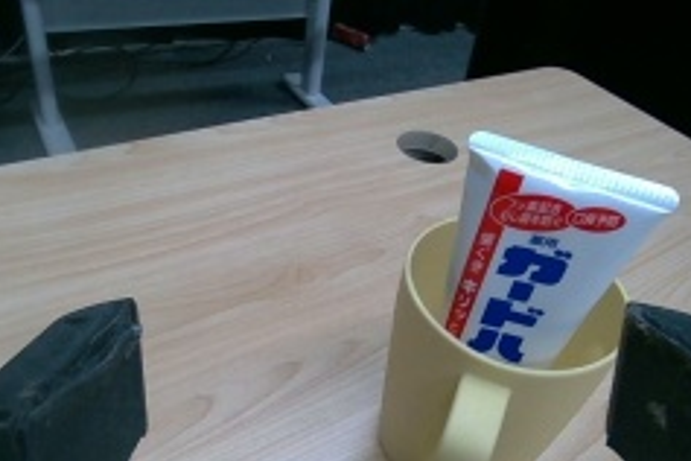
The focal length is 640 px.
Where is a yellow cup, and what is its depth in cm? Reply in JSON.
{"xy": [476, 412], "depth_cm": 20.6}
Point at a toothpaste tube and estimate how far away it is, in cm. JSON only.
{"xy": [561, 217], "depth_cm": 19.2}
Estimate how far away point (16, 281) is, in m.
0.347
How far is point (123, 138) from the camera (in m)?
1.587
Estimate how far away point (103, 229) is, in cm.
38.7
